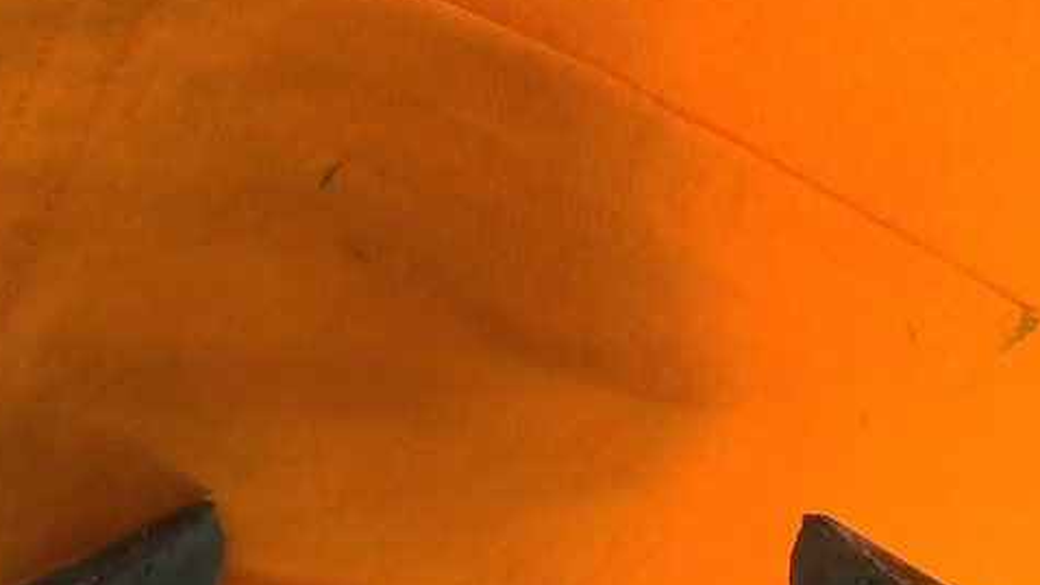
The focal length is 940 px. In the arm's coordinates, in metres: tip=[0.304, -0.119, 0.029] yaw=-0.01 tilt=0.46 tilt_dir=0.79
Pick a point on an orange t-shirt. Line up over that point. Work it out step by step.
Orange t-shirt: at (531, 209)
Where the gripper would land: (477, 468)
Error right in the image ≈ 0.010 m
Error up in the image ≈ 0.046 m
Image right, in the arm's axes = (cos(yaw), sin(yaw)) = (cos(-0.01), sin(-0.01)) = (1.000, -0.010)
Image up, in the arm's axes = (-sin(yaw), cos(yaw)) = (0.010, 1.000)
Move = error right * image right + error up * image up = 0.010 * (1.000, -0.010) + 0.046 * (0.010, 1.000) = (0.010, 0.046) m
New position = tip + move = (0.304, -0.119) + (0.010, 0.046) = (0.314, -0.073) m
Distance to move = sqrt(0.010^2 + 0.046^2) = 0.047 m
Lined up to begin with (within 0.02 m)? 0.047 >= 0.02, so no
